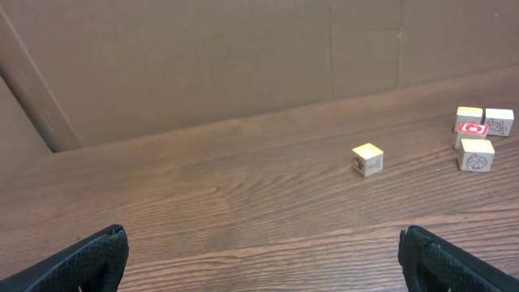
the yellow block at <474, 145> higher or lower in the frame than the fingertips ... Higher
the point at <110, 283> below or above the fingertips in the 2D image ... Below
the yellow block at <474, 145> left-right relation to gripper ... Right
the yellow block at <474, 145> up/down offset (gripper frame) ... Down: 7.2 centimeters
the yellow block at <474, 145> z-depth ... 33.0 centimeters
